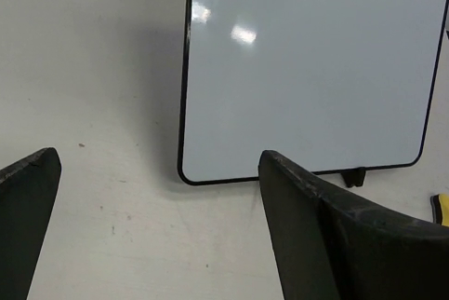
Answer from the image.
1. If the gripper moves 24 in in the direction it points, is it still short of the whiteboard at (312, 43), or not? Write 1 for yes and 0 for no.
0
2. Based on this wrist cam shot, is the whiteboard left of where the TCP is now? Write 1 for yes and 0 for no.
0
